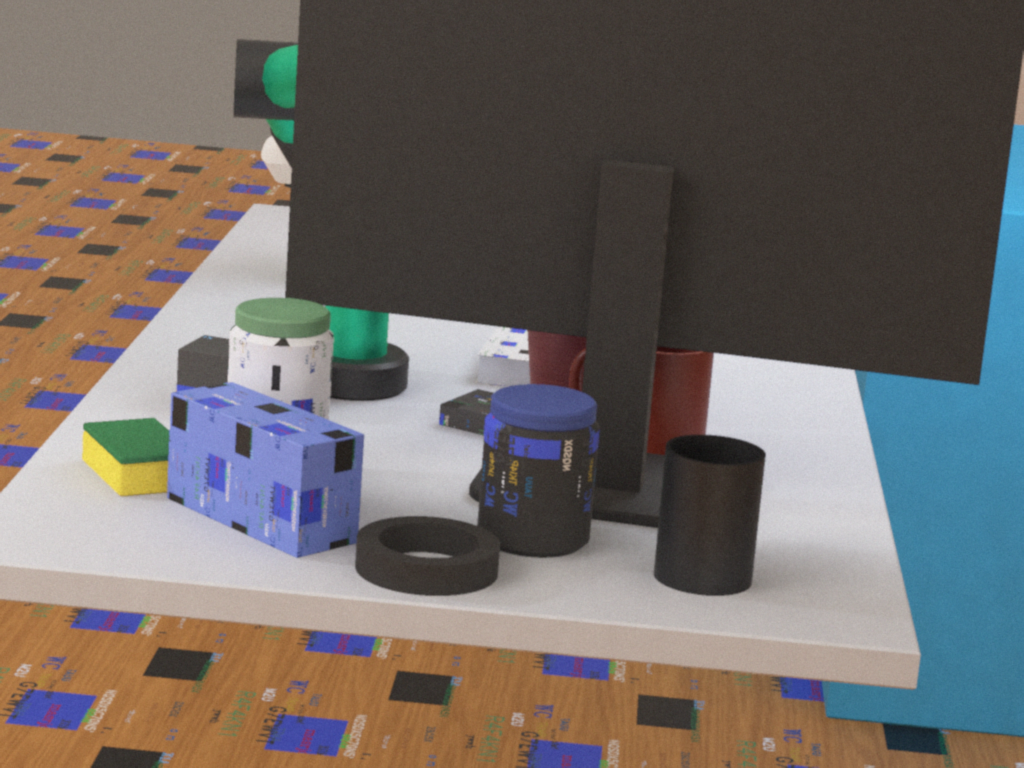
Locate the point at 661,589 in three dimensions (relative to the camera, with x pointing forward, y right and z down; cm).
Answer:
(184.0, 11.2, 15.4)

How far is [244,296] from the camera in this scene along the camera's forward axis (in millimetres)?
2594

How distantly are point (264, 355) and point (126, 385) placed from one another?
0.34 meters

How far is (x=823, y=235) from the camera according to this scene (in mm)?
1967

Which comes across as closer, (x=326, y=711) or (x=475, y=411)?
(x=475, y=411)

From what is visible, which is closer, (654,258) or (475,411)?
(654,258)

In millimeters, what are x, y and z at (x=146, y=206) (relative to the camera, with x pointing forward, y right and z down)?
(5842, -872, -423)

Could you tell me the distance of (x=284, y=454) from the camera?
1.84 m

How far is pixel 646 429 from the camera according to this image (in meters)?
2.02

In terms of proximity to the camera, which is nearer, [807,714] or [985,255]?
[985,255]

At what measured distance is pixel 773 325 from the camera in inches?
78.49

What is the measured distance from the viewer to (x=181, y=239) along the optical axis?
5.54 m

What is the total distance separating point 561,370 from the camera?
87.49 inches

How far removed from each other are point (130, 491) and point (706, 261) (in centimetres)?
49.9

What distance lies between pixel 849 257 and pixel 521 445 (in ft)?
1.06

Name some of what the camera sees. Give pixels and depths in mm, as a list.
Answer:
- box (265, 468): 1856 mm

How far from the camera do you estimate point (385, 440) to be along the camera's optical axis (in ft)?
7.04

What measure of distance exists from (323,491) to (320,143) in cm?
33.4
